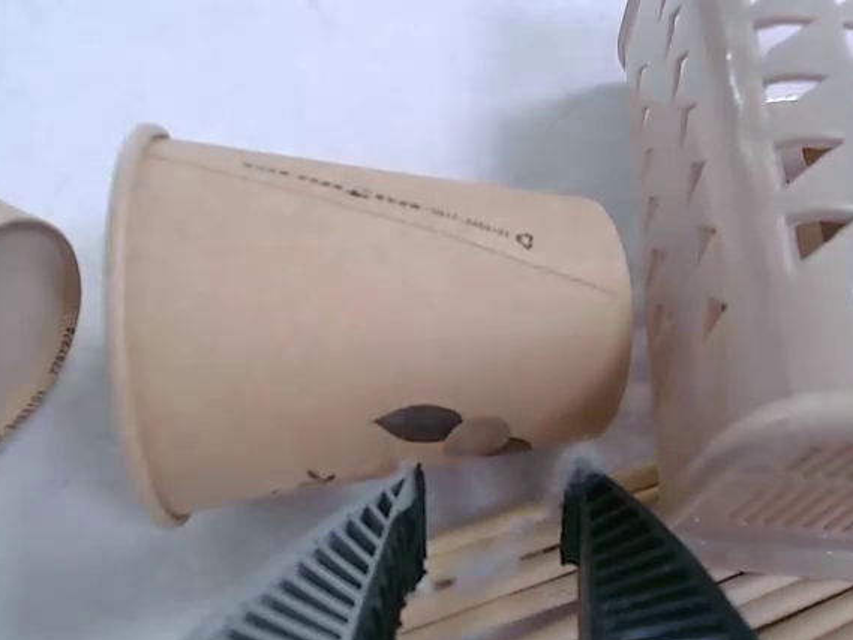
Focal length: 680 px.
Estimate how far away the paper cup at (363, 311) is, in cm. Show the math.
Real span: about 8.3 cm
Edge pixels: (108, 329), (630, 294)
Span in pixels = sqrt((630 - 108)^2 + (329 - 294)^2) = 523 px
Distance from the camera = focal length * real span / span in pixels = 680 * 8.3 / 523 = 10.8 cm
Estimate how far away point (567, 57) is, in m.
0.226
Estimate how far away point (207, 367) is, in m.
0.098
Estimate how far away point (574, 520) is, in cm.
11.6
